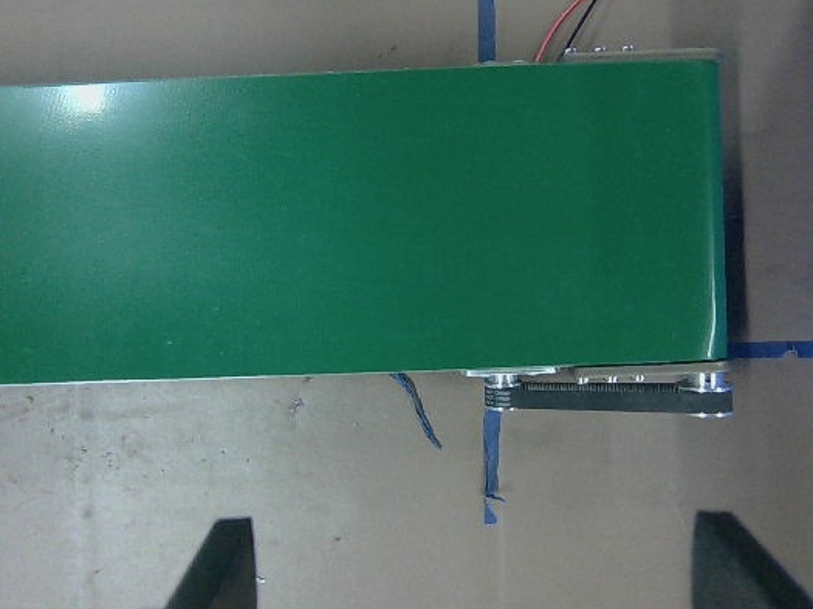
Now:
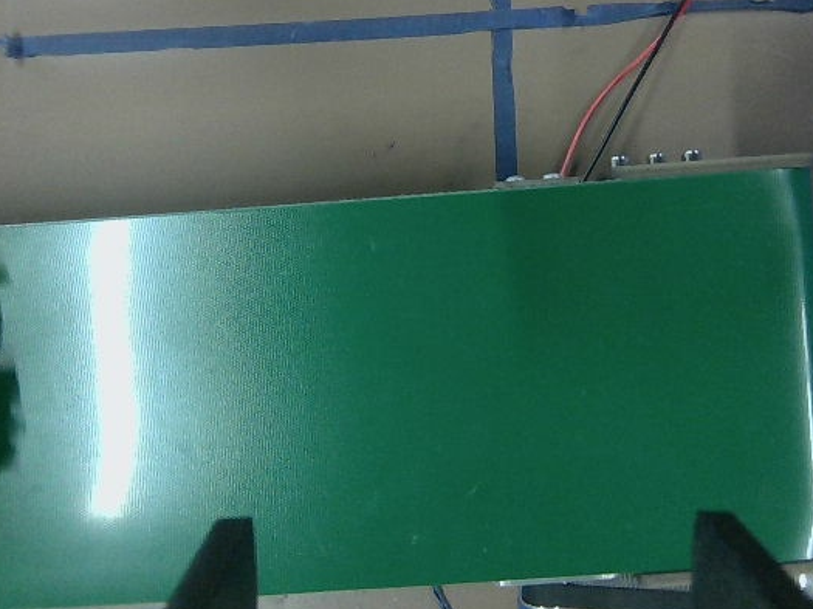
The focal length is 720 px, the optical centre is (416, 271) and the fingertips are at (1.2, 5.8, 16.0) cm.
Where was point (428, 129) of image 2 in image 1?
[424, 36]
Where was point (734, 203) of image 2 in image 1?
[658, 84]
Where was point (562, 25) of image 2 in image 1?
out of view
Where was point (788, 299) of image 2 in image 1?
[698, 161]
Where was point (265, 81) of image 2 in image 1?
out of view
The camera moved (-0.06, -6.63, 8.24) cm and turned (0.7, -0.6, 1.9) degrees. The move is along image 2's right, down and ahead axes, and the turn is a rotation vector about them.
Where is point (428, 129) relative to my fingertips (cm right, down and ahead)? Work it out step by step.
Match in image 1: (424, 36)
Lens distortion: small
With the camera's turn undone = (424, 36) rotated by (-0.7, 0.6, -1.9) degrees = (424, 45)
Shift in y = 45 - 129 = -84 px
Pixels from centre = 45 - 271 = -226 px
Depth = (focal length × move down - pixels from centre × move ahead) / shift = (720 × (-6.63) - (-226) × 8.24) / (-84) = (-4773.6 - (-1862.24)) / (-84) = -2911.36 / (-84) = 34.7 cm
Right of the camera = (x - centre x) × depth / focal length = (428 - 416) × 34.7 / 720 = 0.6 cm
Down from the camera = (y - centre y) × depth / focal length = (129 - 271) × 34.7 / 720 = -6.8 cm
From the fingertips = (right, down, depth) - fingertips = (0.6, -6.8, 34.7) - (1.2, 5.8, 16.0) = (-0.6, -12.6, 18.7) cm
Between the fingers? no
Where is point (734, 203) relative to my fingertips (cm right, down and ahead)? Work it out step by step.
Match in image 1: (658, 84)
Lens distortion: small
With the camera's turn undone = (658, 84) rotated by (-0.7, 0.6, -1.9) degrees = (659, 85)
Shift in y = 85 - 203 = -118 px
Pixels from centre = 85 - 271 = -186 px
Depth = (focal length × move down - pixels from centre × move ahead) / shift = (720 × (-6.63) - (-186) × 8.24) / (-118) = (-4773.6 - (-1532.64)) / (-118) = -3240.96 / (-118) = 27.5 cm
Right of the camera = (x - centre x) × depth / focal length = (734 - 416) × 27.5 / 720 = 12.1 cm
Down from the camera = (y - centre y) × depth / focal length = (203 - 271) × 27.5 / 720 = -2.6 cm
From the fingertips = (right, down, depth) - fingertips = (12.1, -2.6, 27.5) - (1.2, 5.8, 16.0) = (10.9, -8.4, 11.5) cm
Between the fingers? no
